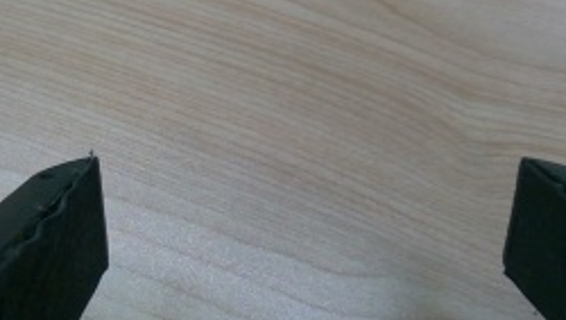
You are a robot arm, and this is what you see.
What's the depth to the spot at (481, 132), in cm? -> 15 centimetres
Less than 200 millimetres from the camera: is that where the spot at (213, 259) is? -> Yes
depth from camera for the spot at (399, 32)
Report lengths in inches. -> 6 inches
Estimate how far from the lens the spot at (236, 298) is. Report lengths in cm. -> 13 centimetres
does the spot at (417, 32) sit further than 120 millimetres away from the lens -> Yes
